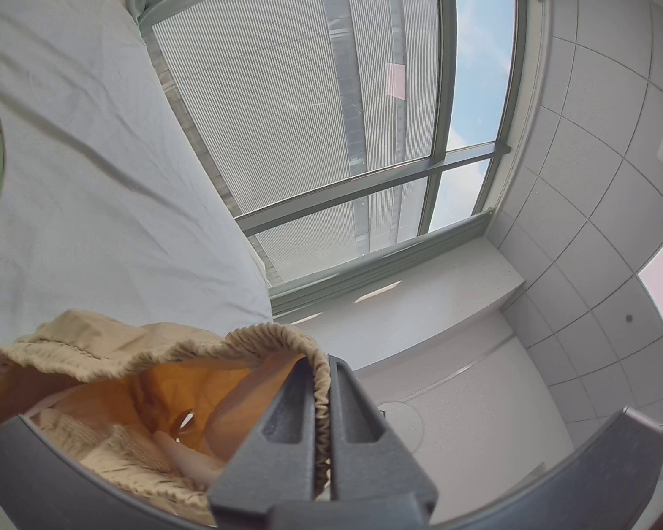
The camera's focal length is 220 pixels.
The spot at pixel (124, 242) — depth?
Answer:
The depth is 13.8 in.
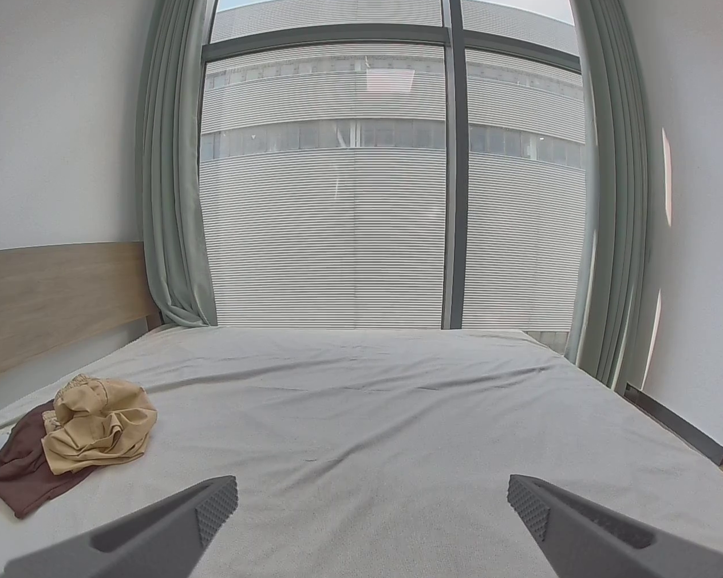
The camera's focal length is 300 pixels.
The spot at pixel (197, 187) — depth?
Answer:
The depth is 56.9 in.
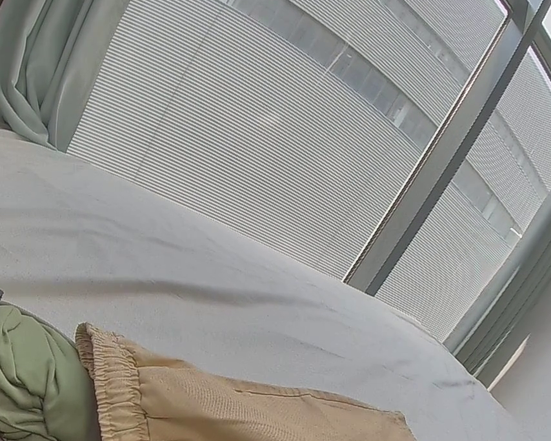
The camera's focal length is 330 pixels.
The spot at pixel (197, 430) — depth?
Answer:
The depth is 6.7 in.
